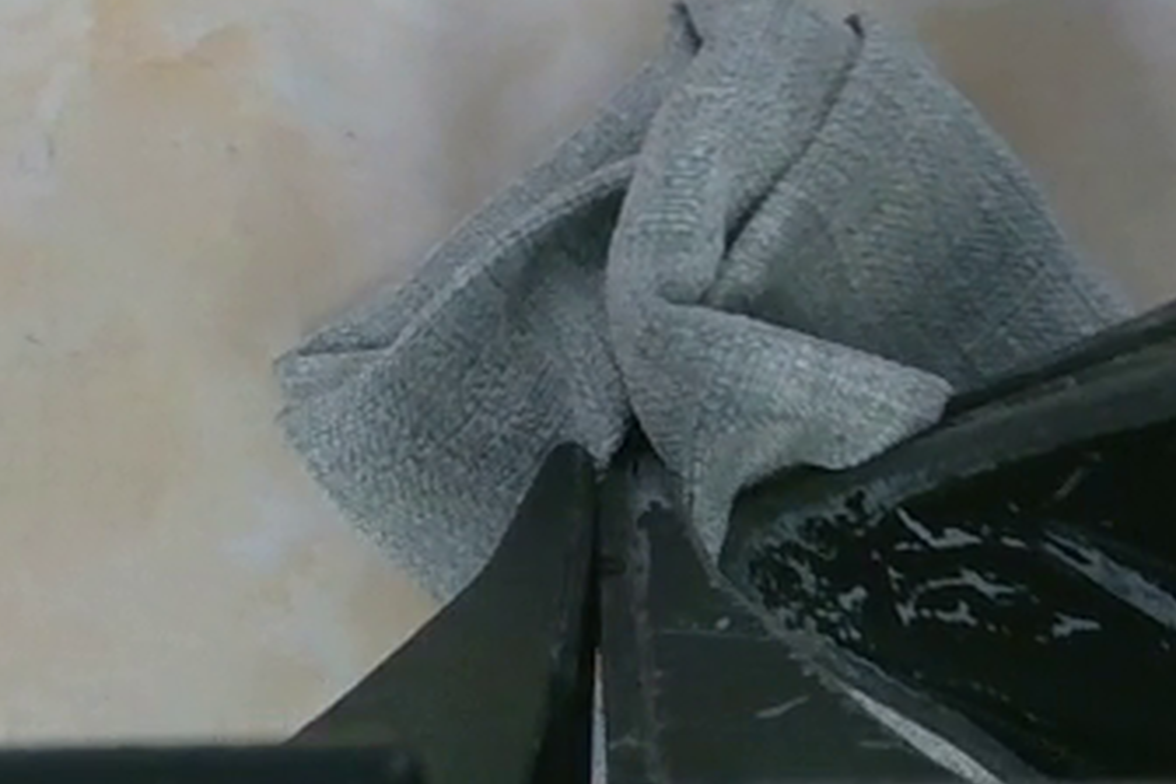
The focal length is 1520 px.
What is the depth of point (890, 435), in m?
0.140
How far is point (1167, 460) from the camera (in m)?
0.120
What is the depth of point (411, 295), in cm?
17.0
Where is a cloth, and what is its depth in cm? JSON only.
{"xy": [782, 260], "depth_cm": 15.5}
